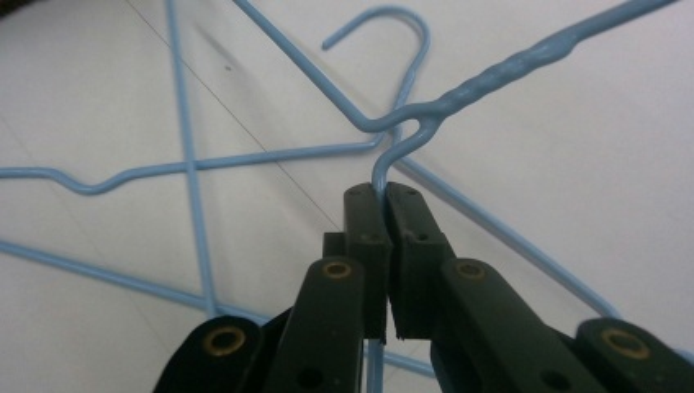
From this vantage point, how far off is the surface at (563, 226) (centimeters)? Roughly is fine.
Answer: The surface at (563, 226) sits about 18 centimeters away.
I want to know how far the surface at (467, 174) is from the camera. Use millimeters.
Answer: Its depth is about 189 millimeters.
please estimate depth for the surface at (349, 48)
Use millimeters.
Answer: 213 millimeters from the camera.
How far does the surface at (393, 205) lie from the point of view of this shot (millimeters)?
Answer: Roughly 97 millimeters from the viewpoint.
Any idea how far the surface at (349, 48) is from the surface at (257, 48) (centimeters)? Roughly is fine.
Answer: Around 5 centimeters, point to point.
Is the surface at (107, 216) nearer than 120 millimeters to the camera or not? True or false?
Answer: false
